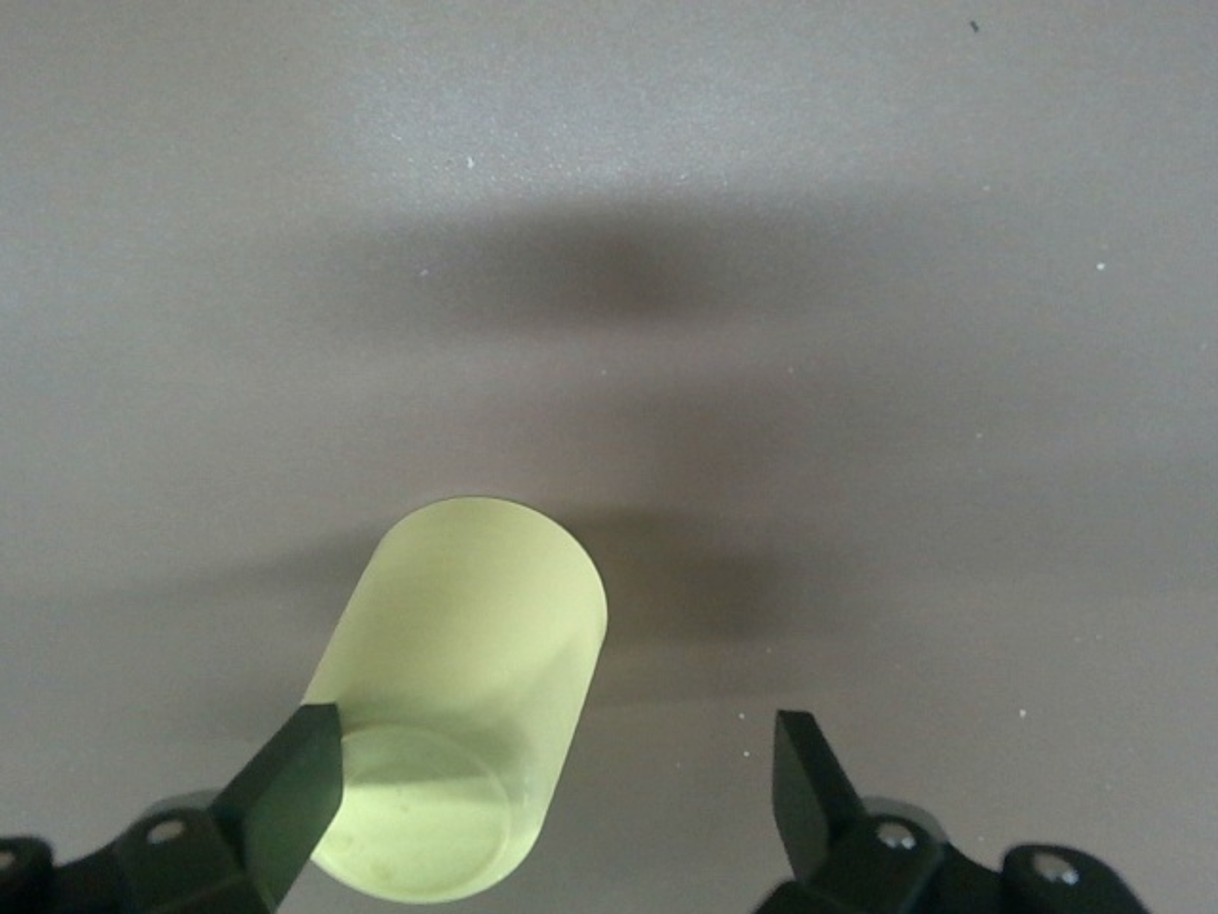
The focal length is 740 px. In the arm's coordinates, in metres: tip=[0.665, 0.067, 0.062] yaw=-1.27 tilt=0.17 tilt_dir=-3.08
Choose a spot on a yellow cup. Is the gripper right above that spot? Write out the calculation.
Yellow cup: pixel (459, 661)
Going straight down, the gripper lands at: (565, 728)
Error right in the image ≈ -0.021 m
Error up in the image ≈ 0.020 m
Image right, in the arm's axes = (cos(yaw), sin(yaw)) = (cos(-1.27), sin(-1.27)) = (0.296, -0.955)
Image up, in the arm's axes = (-sin(yaw), cos(yaw)) = (0.955, 0.296)
Move = error right × image right + error up × image up = -0.021 × (0.296, -0.955) + 0.020 × (0.955, 0.296) = (0.013, 0.026) m
Goal = tip + move = (0.665, 0.067) + (0.013, 0.026) = (0.678, 0.093) m
Distance to move = √(0.013² + 0.026²) = 0.029 m
Lined up (within 0.02 m)? 0.029 ≥ 0.02, so no
